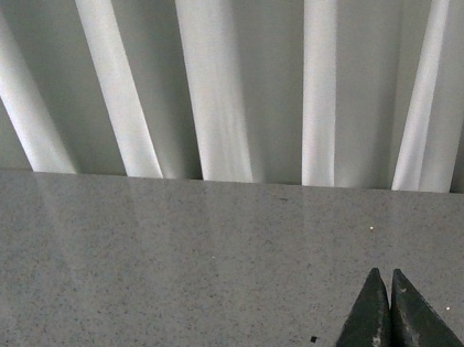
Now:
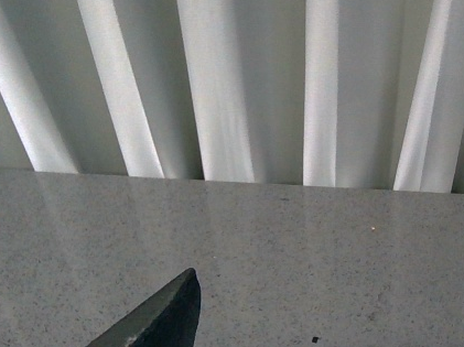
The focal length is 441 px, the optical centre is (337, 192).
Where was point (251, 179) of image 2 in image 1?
[250, 178]
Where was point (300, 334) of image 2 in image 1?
[298, 334]
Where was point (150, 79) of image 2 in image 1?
[148, 80]
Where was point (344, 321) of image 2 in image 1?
[342, 320]
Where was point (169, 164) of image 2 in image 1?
[167, 164]
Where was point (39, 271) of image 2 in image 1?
[37, 271]
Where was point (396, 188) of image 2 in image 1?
[394, 188]
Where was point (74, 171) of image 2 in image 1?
[73, 171]
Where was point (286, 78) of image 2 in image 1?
[284, 78]
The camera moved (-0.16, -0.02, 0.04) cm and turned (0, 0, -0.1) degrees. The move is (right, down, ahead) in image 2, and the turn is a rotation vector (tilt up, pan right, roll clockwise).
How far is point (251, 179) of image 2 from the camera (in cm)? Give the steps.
In image 1: (250, 178)
Lens distortion: small
Without the rotation = (250, 178) rotated by (0, 0, 0.1) degrees = (250, 178)
Disparity in x = 250 - 251 = -1 px, too small to triangulate
Depth ≈ 65.3 cm
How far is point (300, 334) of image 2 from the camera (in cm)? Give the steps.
In image 1: (298, 334)
Lens distortion: small
Without the rotation = (298, 334) rotated by (0, 0, 0.1) degrees = (298, 334)
Disparity in x = 298 - 300 = -2 px, too small to triangulate
Depth ≈ 41.9 cm
